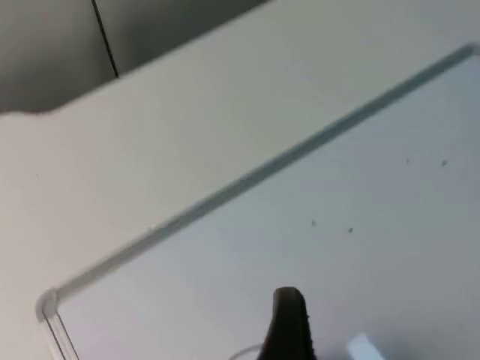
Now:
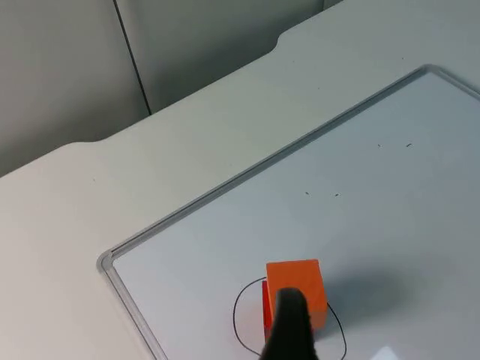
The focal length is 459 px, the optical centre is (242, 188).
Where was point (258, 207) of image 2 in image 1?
[251, 237]
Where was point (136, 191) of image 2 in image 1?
[93, 201]
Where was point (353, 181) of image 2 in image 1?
[374, 207]
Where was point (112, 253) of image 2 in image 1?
[58, 295]
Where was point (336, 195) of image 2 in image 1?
[352, 226]
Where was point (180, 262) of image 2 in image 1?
[147, 312]
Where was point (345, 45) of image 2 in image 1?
[367, 9]
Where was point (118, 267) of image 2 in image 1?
[65, 316]
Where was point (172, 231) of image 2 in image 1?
[139, 265]
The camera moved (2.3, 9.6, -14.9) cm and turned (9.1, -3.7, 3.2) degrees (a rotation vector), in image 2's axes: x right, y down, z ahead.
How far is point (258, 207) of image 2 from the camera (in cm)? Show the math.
Match in image 1: (251, 237)
Lens distortion: small
Corrected for the turn = (251, 237) rotated by (-9.1, 3.7, -3.2) degrees = (286, 312)
Parallax in y = 312 - 207 = 105 px
Pixels from centre = 312 - 188 = 124 px
Depth = (focal length · move down - pixels from centre · move ahead) / parallax = (459 · 9.6 - 124 · (-14.9)) / 105 = (4406.4 - (-1847.6)) / 105 = 6254 / 105 = 59.6 cm
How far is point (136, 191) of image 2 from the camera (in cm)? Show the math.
Match in image 1: (93, 201)
Lens distortion: small
Corrected for the turn = (93, 201) rotated by (-9.1, 3.7, -3.2) degrees = (126, 282)
Parallax in y = 282 - 191 = 91 px
Pixels from centre = 282 - 188 = 94 px
Depth = (focal length · move down - pixels from centre · move ahead) / parallax = (459 · 9.6 - 94 · (-14.9)) / 91 = (4406.4 - (-1400.6)) / 91 = 5807 / 91 = 63.8 cm
